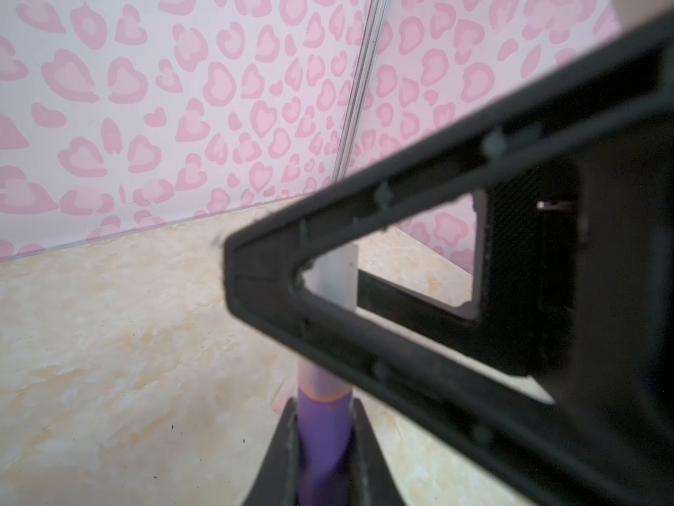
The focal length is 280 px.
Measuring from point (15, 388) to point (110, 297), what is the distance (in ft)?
0.45

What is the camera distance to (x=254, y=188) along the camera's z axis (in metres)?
0.72

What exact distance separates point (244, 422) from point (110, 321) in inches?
9.03

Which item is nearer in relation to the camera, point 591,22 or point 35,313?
point 35,313

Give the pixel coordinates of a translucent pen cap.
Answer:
(333, 281)

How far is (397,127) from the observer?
0.78 m

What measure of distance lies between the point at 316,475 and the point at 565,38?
74.7cm

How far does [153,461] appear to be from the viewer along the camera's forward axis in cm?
26.9

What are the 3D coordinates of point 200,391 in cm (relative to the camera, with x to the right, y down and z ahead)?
(-16.4, 15.5, 33.0)

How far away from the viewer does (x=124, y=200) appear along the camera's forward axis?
51.5 cm

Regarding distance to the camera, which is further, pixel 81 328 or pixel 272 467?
pixel 81 328

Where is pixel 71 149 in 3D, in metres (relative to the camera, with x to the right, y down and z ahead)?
(-0.422, -0.154, 0.426)

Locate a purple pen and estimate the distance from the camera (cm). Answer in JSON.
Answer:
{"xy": [325, 420], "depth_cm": 6.9}

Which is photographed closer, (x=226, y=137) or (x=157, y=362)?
(x=157, y=362)

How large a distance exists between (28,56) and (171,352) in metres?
0.41

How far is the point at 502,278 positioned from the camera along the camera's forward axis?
8.5cm

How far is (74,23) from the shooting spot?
37.0 centimetres

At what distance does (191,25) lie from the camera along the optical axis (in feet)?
1.53

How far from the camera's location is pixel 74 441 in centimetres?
26.4
